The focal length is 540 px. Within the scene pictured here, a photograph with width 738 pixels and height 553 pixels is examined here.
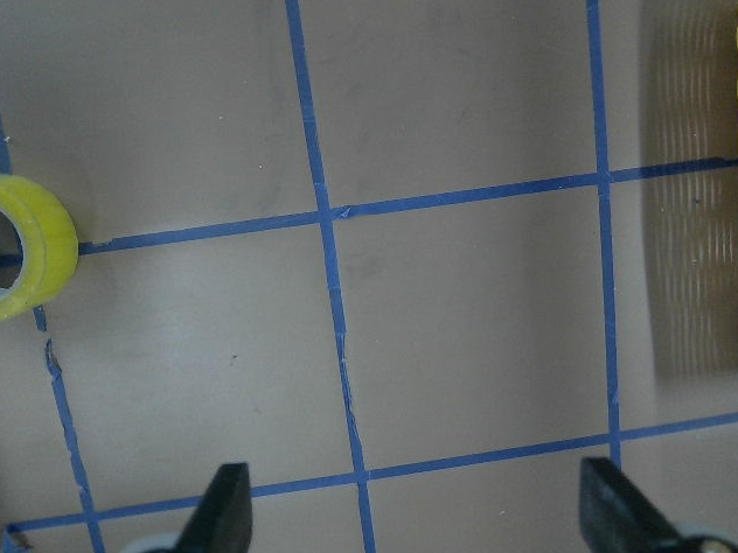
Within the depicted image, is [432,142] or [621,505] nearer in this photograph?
[621,505]

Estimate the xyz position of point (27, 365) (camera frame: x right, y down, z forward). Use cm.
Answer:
(-28.9, 7.6, 46.0)

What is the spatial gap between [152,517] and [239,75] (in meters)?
0.395

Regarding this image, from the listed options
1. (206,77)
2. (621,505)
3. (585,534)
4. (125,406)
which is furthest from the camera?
(125,406)

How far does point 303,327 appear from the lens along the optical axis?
46.8 cm

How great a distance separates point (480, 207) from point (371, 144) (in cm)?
10.5

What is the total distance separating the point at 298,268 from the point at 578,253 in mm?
242

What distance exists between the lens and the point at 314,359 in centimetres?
47.4

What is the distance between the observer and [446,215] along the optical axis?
1.498 feet

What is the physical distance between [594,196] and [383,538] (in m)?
0.365

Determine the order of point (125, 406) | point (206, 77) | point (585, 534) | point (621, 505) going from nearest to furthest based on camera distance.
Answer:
point (621, 505)
point (585, 534)
point (206, 77)
point (125, 406)

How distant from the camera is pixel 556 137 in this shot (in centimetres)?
45.0

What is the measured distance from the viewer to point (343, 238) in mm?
455

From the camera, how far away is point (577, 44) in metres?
0.437

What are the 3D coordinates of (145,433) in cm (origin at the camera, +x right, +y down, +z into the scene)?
(-19.6, 13.8, 47.7)

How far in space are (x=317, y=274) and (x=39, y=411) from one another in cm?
26.8

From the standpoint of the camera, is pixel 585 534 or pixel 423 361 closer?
pixel 585 534

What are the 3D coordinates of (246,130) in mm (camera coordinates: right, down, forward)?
(-97, -117, 434)

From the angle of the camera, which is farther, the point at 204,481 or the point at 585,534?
the point at 204,481

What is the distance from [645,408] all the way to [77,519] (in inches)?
20.78

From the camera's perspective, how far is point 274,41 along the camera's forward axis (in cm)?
42.3

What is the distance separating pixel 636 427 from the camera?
19.86 inches

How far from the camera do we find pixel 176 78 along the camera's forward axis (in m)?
0.424
